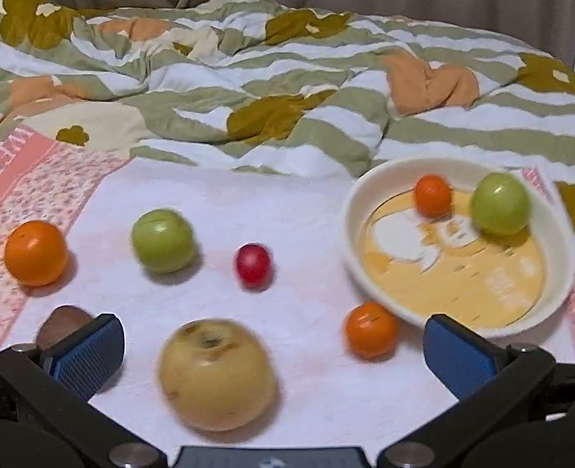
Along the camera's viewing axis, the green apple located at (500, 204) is 0.36 m out.
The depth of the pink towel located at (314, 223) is 0.42 m.
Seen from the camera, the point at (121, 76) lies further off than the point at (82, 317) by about 0.68 m.
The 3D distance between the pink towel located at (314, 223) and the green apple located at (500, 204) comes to 0.16 m.
